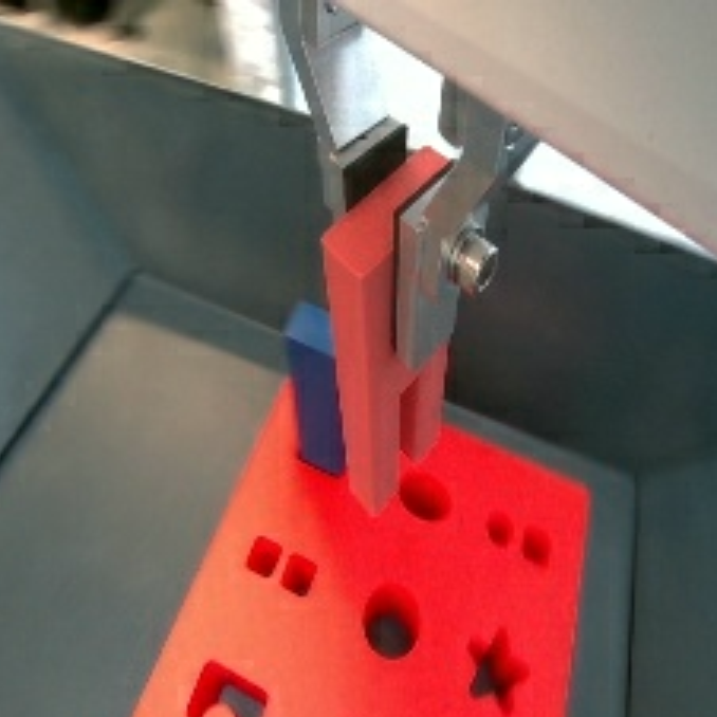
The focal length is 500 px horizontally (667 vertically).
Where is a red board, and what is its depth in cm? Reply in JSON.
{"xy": [417, 655], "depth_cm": 29.7}
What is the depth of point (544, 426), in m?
0.419
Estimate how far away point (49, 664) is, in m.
0.333
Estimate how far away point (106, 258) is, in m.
0.469
